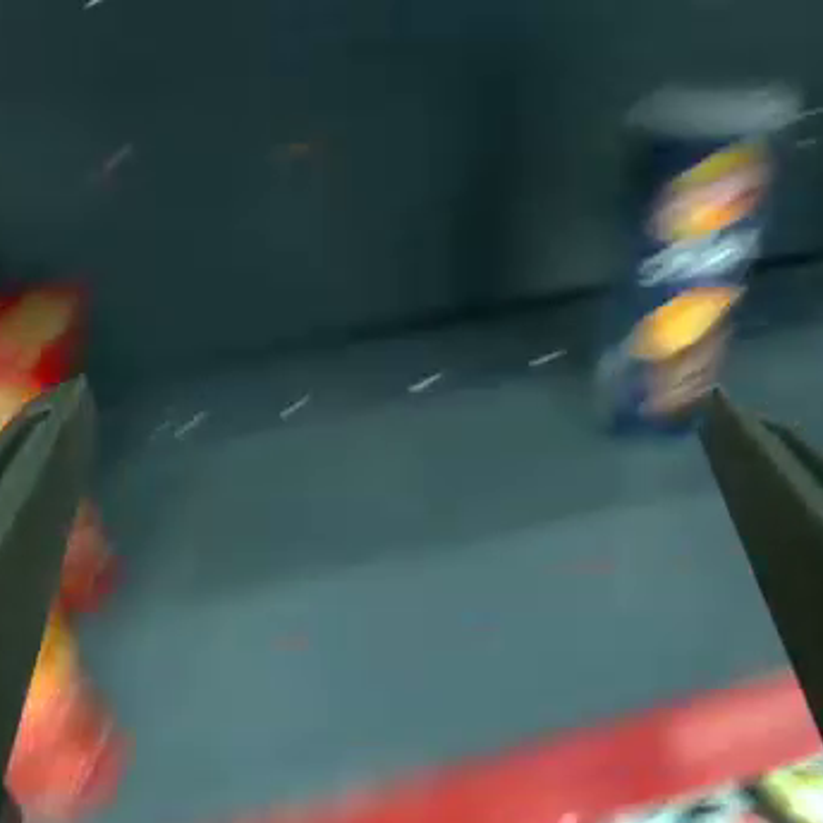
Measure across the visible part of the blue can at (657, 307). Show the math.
True span ≈ 19.8 cm
Endpoints: (623, 429), (719, 90)
Apparent span = √((719 − 623)² + (429 − 90)²) = 352 px
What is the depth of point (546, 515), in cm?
44.7
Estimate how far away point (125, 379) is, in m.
0.521
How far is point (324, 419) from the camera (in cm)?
54.4
